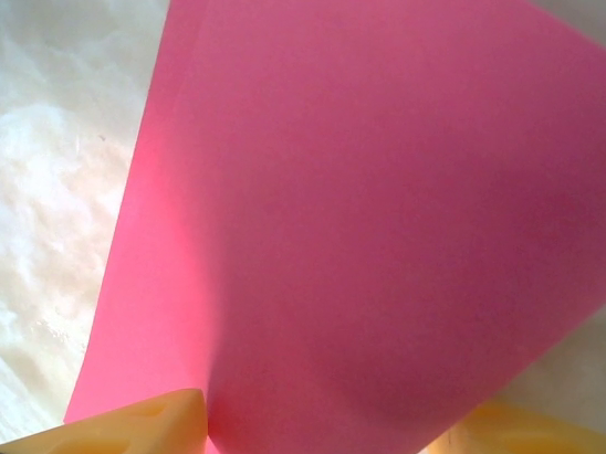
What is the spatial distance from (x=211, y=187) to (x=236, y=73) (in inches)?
0.96

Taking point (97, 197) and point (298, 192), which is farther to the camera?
point (97, 197)

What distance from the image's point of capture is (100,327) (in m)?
0.134

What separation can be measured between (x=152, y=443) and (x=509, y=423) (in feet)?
0.192

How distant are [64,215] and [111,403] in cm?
6.4

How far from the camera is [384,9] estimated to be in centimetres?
7.0

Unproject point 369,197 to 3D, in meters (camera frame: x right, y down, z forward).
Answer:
(0.012, -0.005, 0.080)

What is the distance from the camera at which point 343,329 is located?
3.53 inches

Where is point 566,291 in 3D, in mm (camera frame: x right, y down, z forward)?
(45, 11, 71)

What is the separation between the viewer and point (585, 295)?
0.231 feet

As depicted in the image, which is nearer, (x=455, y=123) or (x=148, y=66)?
(x=455, y=123)

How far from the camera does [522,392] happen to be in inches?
3.18

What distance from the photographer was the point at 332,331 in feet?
0.298

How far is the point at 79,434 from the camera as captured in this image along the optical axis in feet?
0.230

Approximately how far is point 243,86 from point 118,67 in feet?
0.109

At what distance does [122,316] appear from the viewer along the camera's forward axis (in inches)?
5.02

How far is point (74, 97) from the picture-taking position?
10.8cm

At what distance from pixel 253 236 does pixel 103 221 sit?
0.050 m

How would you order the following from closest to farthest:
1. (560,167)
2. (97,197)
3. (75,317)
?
(560,167)
(97,197)
(75,317)

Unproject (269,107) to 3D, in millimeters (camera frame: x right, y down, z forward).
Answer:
(-6, -23, 84)

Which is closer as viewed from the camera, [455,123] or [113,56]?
[455,123]

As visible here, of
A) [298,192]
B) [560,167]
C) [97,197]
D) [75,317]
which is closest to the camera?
[560,167]

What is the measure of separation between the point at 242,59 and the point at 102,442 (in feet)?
0.235
